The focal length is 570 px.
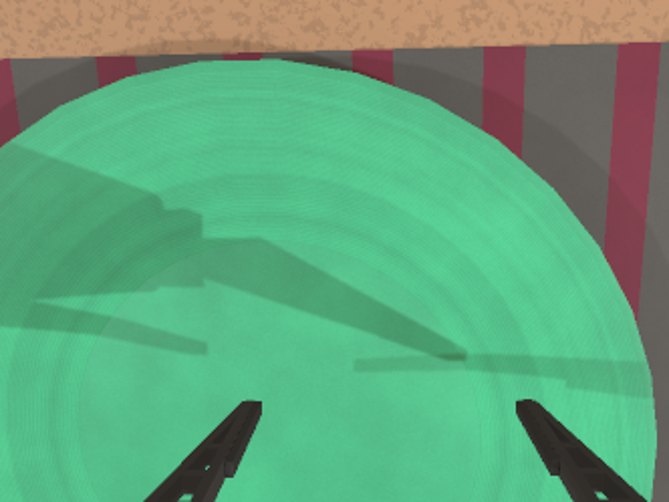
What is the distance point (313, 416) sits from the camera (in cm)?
21.3

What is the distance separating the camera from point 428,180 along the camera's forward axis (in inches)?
7.26

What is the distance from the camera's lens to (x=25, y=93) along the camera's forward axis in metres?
0.214

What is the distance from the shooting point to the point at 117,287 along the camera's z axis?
21.4 centimetres

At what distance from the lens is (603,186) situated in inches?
7.63

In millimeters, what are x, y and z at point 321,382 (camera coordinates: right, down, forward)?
(-5, 49, 211)

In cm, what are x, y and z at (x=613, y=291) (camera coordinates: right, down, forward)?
(8.8, 1.3, 17.4)

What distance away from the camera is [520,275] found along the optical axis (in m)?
0.186

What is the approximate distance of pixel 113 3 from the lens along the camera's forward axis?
0.207 m

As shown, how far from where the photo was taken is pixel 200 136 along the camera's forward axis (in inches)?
7.52

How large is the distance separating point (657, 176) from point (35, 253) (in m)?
0.214

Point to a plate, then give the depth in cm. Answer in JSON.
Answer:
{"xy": [305, 309], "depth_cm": 20.8}
